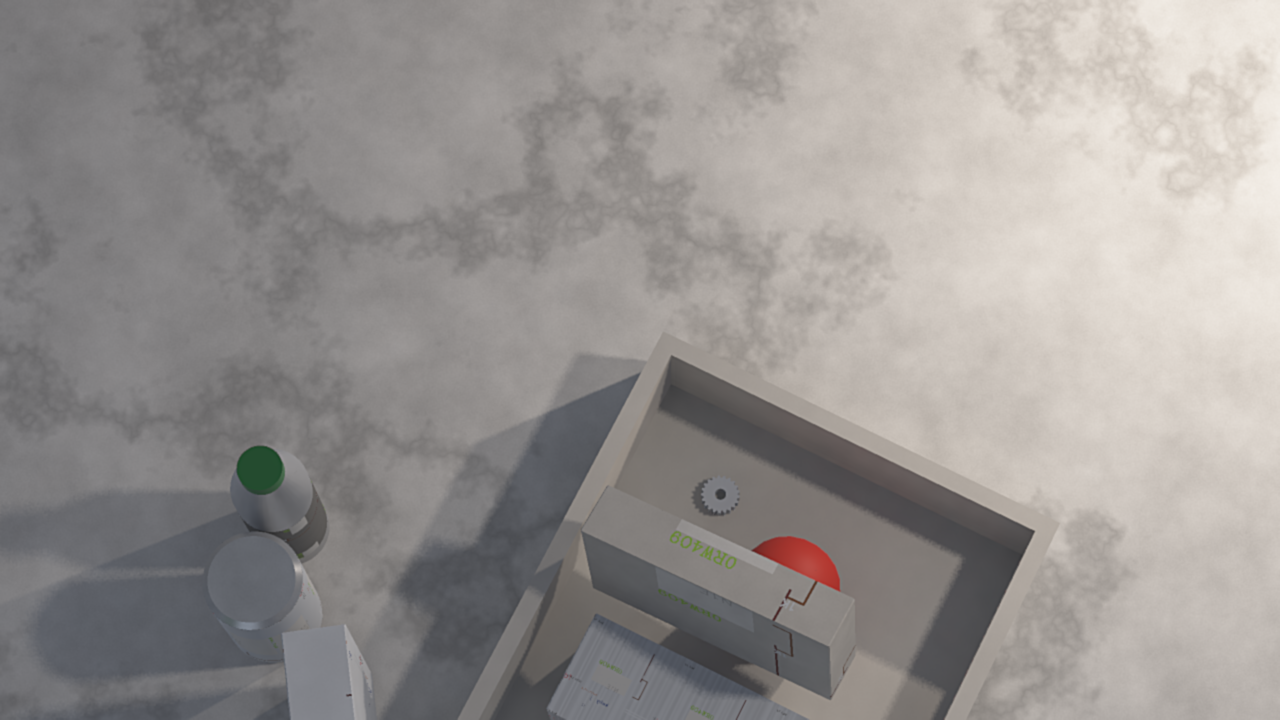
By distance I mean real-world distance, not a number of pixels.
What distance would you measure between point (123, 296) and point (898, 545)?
1.911 ft

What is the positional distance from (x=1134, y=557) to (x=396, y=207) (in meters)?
0.584

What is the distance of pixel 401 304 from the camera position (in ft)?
6.782

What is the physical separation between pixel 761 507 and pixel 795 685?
0.128m

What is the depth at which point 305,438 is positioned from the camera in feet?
6.690

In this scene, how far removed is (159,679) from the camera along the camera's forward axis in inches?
78.35

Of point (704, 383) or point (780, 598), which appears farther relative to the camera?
point (704, 383)

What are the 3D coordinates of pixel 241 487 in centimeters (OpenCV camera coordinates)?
(-26.1, 8.3, 188.2)

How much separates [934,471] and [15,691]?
65.1cm

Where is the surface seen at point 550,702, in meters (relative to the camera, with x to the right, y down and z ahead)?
(-0.059, 0.227, 1.906)

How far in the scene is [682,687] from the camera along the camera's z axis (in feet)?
6.254

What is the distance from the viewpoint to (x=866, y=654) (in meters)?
1.988

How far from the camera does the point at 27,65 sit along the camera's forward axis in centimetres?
212.3

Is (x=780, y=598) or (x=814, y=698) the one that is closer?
(x=780, y=598)

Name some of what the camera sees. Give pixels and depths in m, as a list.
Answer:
- bottle (279, 500): 1.882 m
- box (720, 592): 1.840 m

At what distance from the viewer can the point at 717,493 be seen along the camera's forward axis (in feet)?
6.634

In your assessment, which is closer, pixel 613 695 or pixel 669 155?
pixel 613 695

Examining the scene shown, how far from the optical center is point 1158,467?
202.8 cm
